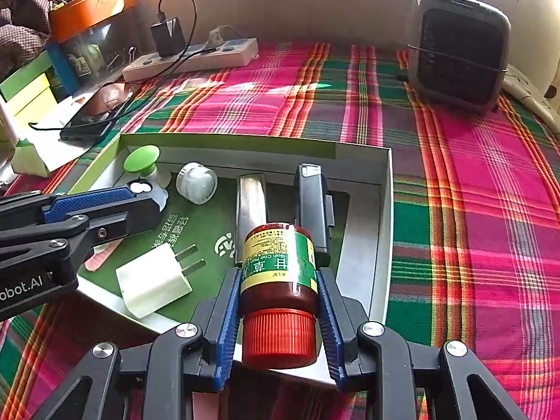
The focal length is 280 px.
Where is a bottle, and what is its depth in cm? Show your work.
Pixel: (278, 290)
Opposite edges: (240, 296), (318, 296)
Span in pixels = 318 - 240 = 78 px
Physical span ≈ 2.9 cm
Distance from the camera = focal length · physical span / span in pixels = 280 · 2.9 / 78 = 10.4 cm
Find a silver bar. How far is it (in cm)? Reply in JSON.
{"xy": [250, 186], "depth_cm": 20.0}
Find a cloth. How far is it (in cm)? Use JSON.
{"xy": [502, 265], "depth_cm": 14.5}
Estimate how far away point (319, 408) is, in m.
0.114
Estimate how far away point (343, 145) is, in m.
0.184
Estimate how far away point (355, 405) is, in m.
0.112
